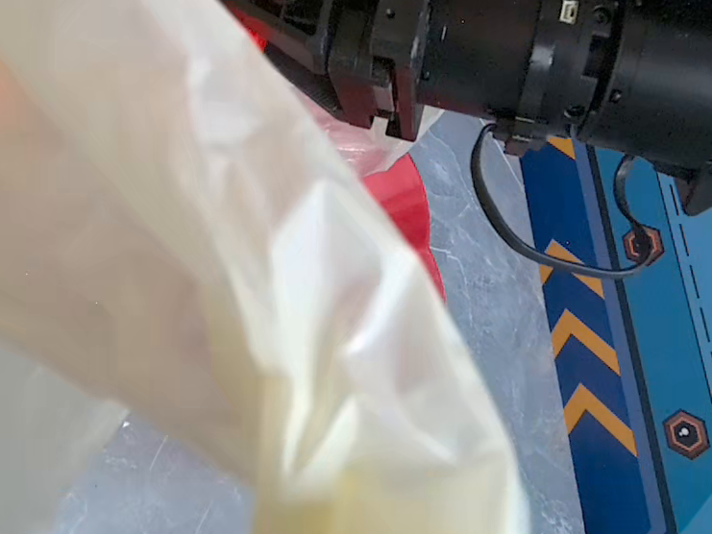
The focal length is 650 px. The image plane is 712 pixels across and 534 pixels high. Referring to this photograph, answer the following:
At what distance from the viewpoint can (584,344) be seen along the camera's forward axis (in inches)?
32.30

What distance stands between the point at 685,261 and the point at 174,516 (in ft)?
2.101

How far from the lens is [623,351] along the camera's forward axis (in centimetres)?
79.8

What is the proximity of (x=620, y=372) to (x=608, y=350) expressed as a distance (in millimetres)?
26

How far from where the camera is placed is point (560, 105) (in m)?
0.197

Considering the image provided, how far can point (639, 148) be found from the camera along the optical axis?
7.99 inches

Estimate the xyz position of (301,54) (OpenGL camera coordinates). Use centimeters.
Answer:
(-1.7, 6.1, -19.1)

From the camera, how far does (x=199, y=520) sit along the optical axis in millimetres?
354

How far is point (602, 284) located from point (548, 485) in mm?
238

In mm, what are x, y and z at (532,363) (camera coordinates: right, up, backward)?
(189, -91, -729)

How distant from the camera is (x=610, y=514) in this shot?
31.45 inches

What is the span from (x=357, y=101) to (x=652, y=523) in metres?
0.725

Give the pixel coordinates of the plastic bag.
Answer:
[40,98]

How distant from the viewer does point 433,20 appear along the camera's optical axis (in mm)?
192

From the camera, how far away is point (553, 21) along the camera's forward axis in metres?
0.187
